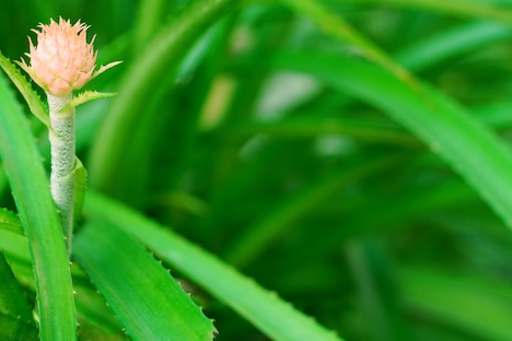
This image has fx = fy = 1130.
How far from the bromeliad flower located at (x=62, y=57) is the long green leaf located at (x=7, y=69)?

65 mm

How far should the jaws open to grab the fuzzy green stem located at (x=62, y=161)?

22 mm

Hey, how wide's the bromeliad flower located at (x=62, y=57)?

61 mm

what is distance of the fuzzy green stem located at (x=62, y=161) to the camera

983 mm

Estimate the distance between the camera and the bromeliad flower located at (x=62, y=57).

892 mm

